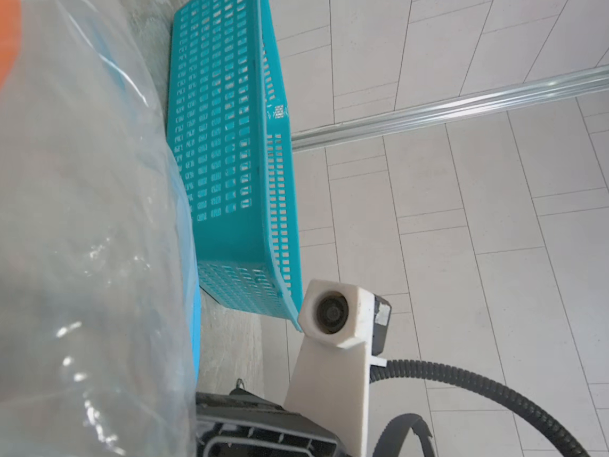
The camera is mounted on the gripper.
The image puts the spot at pixel (469, 237) at a depth of 0.809m.
Between the spot at pixel (520, 40) and the spot at pixel (123, 3), the one more in the foreground is the spot at pixel (123, 3).
The spot at pixel (225, 24) and the spot at pixel (306, 346) differ in depth, and the closer of them is the spot at pixel (306, 346).
